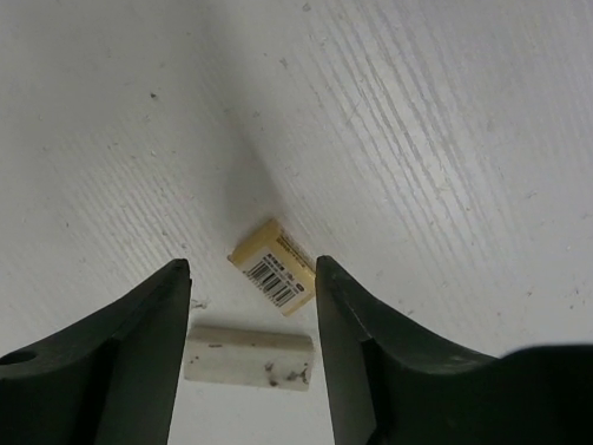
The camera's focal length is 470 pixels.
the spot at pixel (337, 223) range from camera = 19 cm
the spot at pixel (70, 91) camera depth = 16 cm
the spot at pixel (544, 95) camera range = 18 cm
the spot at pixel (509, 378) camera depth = 4 cm
